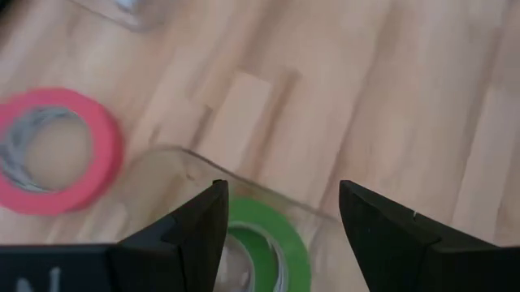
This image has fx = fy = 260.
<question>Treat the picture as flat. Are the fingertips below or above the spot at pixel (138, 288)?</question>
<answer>above</answer>
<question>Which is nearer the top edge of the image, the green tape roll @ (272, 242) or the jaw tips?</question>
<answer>the jaw tips</answer>
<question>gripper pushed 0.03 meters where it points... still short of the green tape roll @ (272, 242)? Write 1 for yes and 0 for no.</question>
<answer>1</answer>
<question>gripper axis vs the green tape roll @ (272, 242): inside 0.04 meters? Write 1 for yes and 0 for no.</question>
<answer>0</answer>
